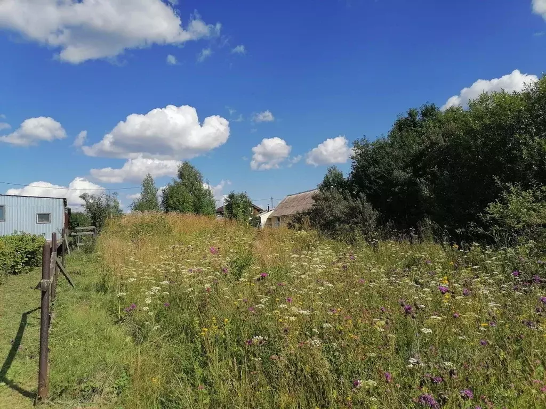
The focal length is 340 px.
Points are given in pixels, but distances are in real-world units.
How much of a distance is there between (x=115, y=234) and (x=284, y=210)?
25.5 m

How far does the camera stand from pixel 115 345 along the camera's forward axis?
12.4 ft

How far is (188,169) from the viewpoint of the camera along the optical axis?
3984 cm

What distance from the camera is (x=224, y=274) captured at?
494 cm

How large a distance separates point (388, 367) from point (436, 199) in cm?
800

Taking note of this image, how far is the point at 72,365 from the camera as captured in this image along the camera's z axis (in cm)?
340

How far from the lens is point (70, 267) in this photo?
9703 mm

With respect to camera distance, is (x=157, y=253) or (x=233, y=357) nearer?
(x=233, y=357)

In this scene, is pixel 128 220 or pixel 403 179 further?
pixel 128 220

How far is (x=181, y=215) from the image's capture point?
1424 cm

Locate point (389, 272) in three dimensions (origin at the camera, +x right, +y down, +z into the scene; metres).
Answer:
(1.71, 1.01, 4.95)

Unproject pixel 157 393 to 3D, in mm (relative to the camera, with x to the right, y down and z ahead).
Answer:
(-988, 1615, 2869)

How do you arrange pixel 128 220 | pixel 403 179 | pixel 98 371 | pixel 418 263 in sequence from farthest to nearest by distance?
pixel 128 220
pixel 403 179
pixel 418 263
pixel 98 371

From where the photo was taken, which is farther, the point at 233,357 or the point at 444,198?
the point at 444,198

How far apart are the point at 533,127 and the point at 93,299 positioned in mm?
9712

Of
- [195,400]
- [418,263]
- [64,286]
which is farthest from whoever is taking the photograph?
[64,286]

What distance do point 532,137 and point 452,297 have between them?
253 inches

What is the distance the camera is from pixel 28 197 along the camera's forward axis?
23.9 meters

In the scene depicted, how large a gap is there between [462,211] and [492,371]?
7.36 metres

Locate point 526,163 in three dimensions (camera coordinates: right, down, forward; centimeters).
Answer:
(557, -91, 740)

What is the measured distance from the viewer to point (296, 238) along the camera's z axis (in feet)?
29.9

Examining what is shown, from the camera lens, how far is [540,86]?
302 inches

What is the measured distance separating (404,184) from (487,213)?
3.77 meters
